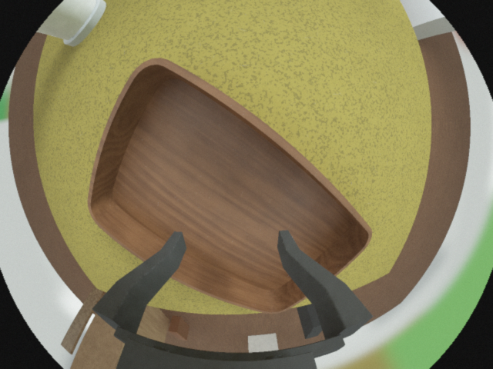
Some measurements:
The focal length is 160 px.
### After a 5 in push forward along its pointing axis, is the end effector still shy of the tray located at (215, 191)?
No.

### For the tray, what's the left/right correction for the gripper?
0.7 in left.

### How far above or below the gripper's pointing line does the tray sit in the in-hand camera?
0.6 in up.

